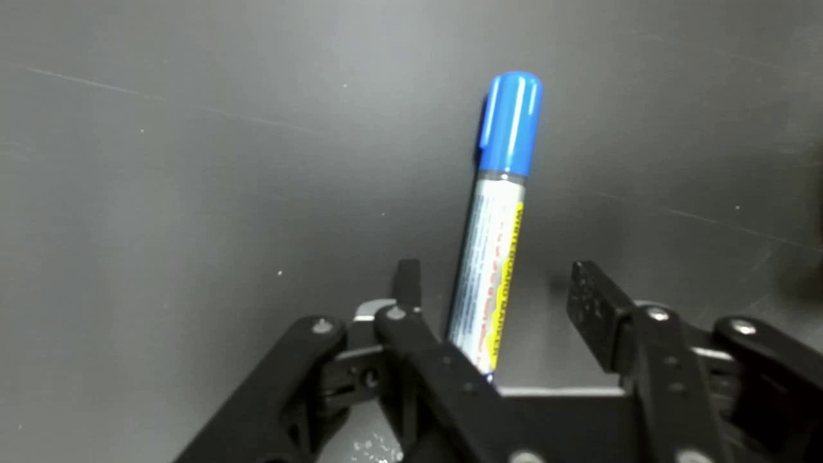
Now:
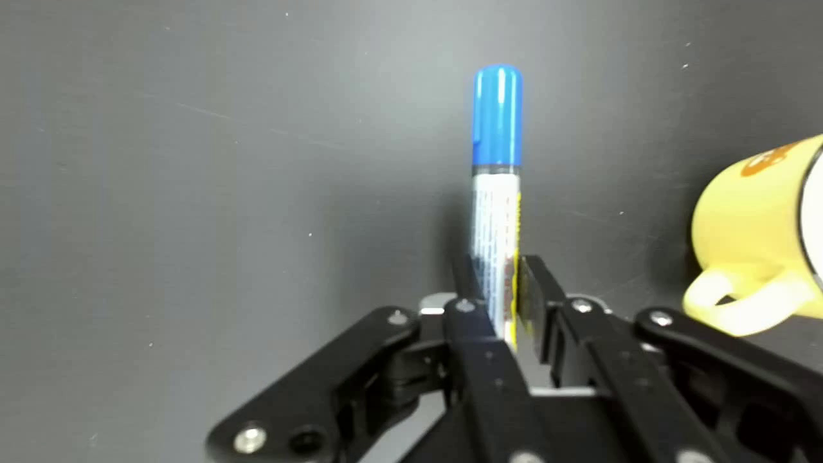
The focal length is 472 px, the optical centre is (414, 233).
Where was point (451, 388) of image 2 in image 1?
on the gripper
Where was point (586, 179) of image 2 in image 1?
[688, 159]
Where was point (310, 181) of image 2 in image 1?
[274, 187]
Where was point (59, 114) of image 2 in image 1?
out of view
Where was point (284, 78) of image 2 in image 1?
[216, 18]
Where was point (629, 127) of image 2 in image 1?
[746, 79]
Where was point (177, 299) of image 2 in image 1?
[72, 392]
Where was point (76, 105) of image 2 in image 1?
out of view
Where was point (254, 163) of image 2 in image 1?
[178, 162]
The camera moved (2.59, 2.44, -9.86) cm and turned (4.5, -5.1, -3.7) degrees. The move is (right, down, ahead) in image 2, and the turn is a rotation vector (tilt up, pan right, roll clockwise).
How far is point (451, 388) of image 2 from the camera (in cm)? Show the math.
Match in image 1: it moves with the camera, so can't triangulate
Estimated depth ≈ 11.1 cm
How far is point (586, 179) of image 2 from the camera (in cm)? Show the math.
Match in image 1: (688, 159)
Lens distortion: small
Without the rotation = (688, 159) rotated by (-4.5, 5.1, 3.7) degrees = (748, 213)
Disparity in x = 748 - 586 = 162 px
Pixels from centre = 748 - 414 = 334 px
Depth = (focal length × move right - pixels from centre × move ahead) / disparity = (472 × 2.59 - 334 × (-9.86)) / 162 = (1222.48 - (-3293.24)) / 162 = 4515.72 / 162 = 27.9 cm
